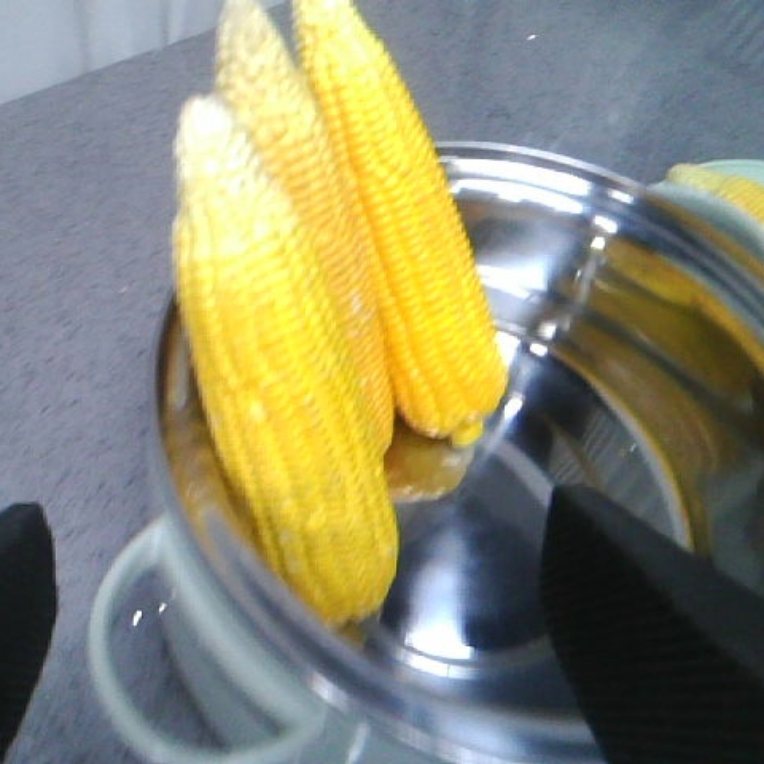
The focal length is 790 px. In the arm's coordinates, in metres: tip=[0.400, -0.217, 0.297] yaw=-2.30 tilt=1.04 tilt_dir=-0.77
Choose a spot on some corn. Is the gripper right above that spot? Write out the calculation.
Corn: at (300, 452)
Going straight down, the gripper lands at: (256, 732)
Error right in the image: about 0.010 m
Error up in the image: about 0.073 m
Image right, in the arm's axes = (cos(yaw), sin(yaw)) = (cos(-2.30), sin(-2.30)) = (-0.666, -0.746)
Image up, in the arm's axes = (-sin(yaw), cos(yaw)) = (0.746, -0.666)
Move = error right * image right + error up * image up = 0.010 * (-0.666, -0.746) + 0.073 * (0.746, -0.666) = (0.048, -0.056) m
Target = tip + move = (0.400, -0.217) + (0.048, -0.056) = (0.448, -0.273) m
Length of the move = sqrt(0.048^2 + (-0.056)^2) = 0.074 m
Lined up (within 0.02 m)? 0.074 >= 0.02, so no
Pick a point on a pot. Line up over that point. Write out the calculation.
Pot: at (667, 358)
Going straight down, the gripper lands at: (256, 732)
Error right in the image: about 0.166 m
Error up in the image: about 0.148 m
Image right, in the arm's axes = (cos(yaw), sin(yaw)) = (cos(-2.30), sin(-2.30)) = (-0.666, -0.746)
Image up, in the arm's axes = (-sin(yaw), cos(yaw)) = (0.746, -0.666)
Move = error right * image right + error up * image up = 0.166 * (-0.666, -0.746) + 0.148 * (0.746, -0.666) = (0.000, -0.222) m
Target = tip + move = (0.400, -0.217) + (0.000, -0.222) = (0.400, -0.439) m
Length of the move = sqrt(0.000^2 + (-0.222)^2) = 0.222 m
Lined up before moving (within 0.02 m)? 0.222 >= 0.02, so no
